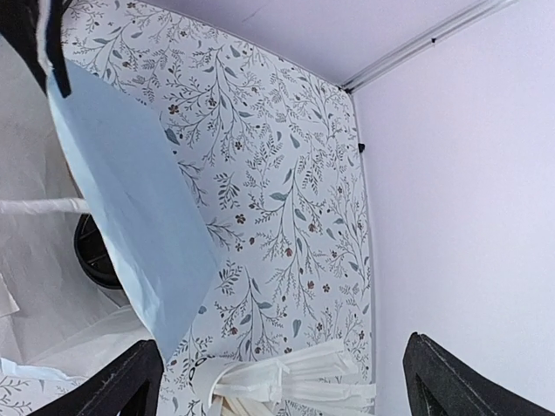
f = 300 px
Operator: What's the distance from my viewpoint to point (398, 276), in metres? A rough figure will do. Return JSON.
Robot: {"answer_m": 0.60}
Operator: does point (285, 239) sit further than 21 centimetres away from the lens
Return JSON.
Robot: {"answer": true}
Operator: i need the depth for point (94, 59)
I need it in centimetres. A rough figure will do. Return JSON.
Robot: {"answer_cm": 37}
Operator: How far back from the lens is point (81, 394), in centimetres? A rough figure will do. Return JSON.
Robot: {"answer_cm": 5}
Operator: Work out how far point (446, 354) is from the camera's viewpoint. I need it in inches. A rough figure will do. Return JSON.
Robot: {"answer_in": 3}
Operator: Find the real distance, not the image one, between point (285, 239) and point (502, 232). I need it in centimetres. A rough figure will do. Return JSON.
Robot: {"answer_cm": 40}
